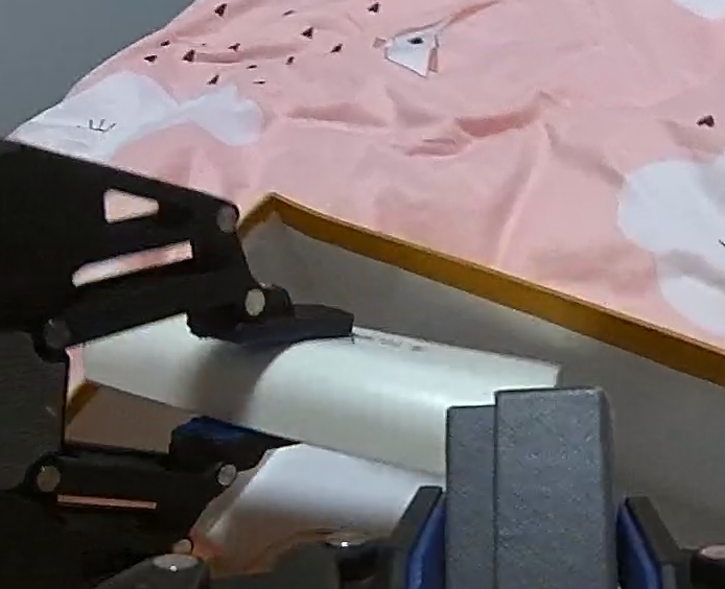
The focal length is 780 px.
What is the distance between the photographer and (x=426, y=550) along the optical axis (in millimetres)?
111

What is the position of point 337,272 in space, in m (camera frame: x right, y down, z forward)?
(-0.011, -0.010, 0.343)

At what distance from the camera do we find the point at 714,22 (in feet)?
1.933

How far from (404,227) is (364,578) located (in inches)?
13.52

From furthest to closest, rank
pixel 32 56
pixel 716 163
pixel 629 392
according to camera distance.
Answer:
1. pixel 32 56
2. pixel 716 163
3. pixel 629 392

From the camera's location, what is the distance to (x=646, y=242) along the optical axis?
1.256ft

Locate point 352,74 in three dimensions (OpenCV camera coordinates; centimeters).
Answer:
(-1.2, -17.4, 60.8)

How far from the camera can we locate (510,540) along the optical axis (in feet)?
0.387

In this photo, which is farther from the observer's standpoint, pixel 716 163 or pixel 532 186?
pixel 532 186

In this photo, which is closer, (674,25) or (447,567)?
(447,567)

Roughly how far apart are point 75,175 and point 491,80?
425mm

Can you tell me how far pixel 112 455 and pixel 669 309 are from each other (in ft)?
0.884

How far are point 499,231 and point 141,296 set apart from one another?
0.923 feet

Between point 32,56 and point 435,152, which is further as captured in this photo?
point 32,56

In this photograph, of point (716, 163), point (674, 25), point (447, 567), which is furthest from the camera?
point (674, 25)

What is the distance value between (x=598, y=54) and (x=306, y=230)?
1.081 feet

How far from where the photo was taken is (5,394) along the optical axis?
0.566 ft

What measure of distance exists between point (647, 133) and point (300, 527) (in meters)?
0.323

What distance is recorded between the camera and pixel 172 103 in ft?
2.201

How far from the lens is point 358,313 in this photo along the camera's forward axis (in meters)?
0.357

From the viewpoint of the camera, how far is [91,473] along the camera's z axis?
0.194m

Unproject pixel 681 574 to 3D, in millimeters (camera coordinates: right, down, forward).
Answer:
(41, 37, 91)

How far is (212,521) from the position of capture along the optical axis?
22.1 cm
